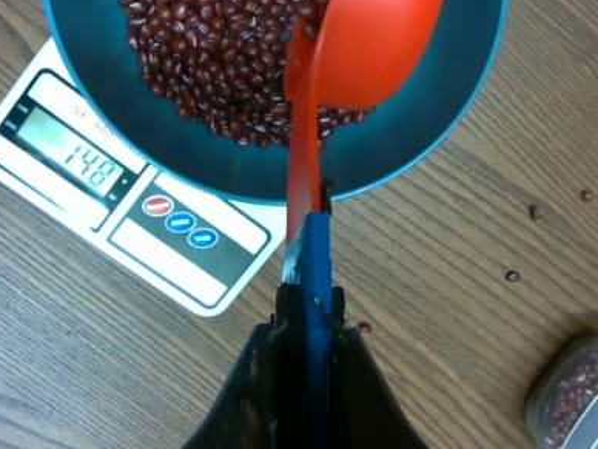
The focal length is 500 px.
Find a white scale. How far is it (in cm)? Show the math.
Position in the image: (191, 239)
Edge pixels: (7, 96), (253, 274)
Size in pixels = √((253 - 7)² + (274 - 96)²) = 304 px
True size ≈ 15.1 cm
Depth = focal length · true size / size in pixels = 500 · 15.1 / 304 = 24.8 cm
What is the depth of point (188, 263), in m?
0.266
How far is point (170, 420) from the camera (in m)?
0.290
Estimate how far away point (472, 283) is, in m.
0.313
